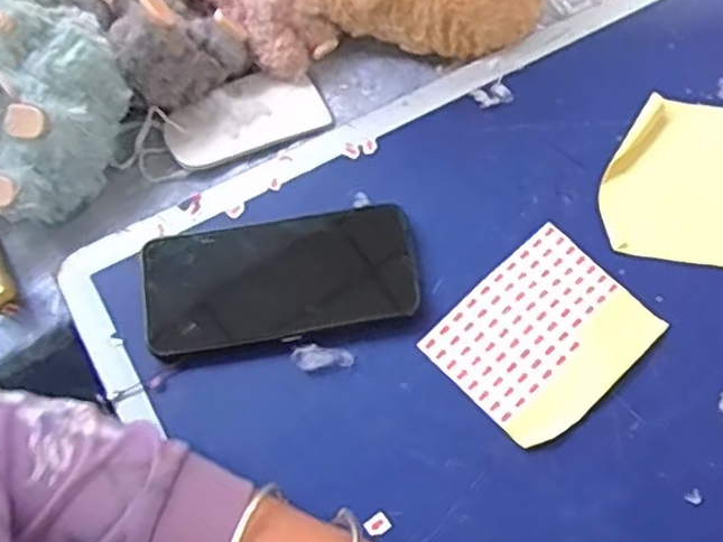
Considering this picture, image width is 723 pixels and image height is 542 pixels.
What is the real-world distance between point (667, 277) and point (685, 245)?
0.084ft

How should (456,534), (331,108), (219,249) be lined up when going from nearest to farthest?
(456,534), (219,249), (331,108)

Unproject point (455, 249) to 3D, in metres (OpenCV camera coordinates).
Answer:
(0.060, -0.014, 0.481)

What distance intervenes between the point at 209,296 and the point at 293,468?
0.114 m

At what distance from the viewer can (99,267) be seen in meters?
0.488

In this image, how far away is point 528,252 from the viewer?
481 mm

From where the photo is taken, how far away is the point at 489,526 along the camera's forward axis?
1.372ft

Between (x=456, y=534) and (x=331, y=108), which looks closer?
(x=456, y=534)

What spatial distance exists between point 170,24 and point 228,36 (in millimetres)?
44

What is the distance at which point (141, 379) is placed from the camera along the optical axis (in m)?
0.457

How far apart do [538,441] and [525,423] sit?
0.042 feet

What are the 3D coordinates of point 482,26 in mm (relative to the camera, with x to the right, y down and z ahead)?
(85, -170, 533)

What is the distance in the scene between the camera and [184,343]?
0.456 metres

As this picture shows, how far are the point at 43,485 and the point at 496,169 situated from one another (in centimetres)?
32.5

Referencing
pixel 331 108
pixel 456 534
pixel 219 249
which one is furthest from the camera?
pixel 331 108

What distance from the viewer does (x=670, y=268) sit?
47.7 cm

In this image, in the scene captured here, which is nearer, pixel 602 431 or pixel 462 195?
pixel 602 431

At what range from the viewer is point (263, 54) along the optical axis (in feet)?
1.833

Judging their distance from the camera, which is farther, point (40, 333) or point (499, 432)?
point (40, 333)

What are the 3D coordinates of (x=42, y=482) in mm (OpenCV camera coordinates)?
(-150, 100, 370)

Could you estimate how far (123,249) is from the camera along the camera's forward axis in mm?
491

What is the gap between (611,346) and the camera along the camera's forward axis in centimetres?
45.3

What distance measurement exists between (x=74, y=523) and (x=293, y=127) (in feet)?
0.991
